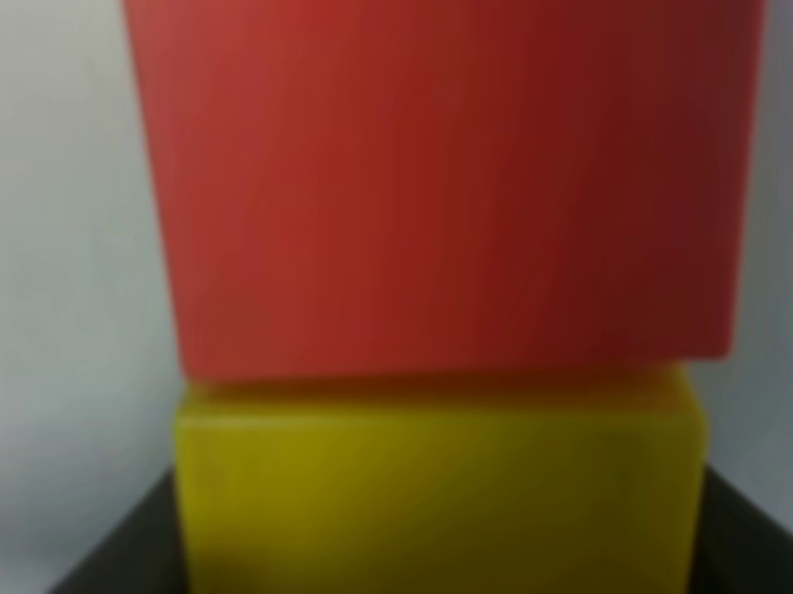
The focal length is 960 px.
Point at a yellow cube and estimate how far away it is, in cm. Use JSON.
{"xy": [438, 484], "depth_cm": 8.3}
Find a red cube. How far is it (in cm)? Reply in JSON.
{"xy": [428, 98], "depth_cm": 7.2}
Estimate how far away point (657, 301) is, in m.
0.077
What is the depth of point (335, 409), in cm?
8.1
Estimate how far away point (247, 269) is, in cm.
7.6
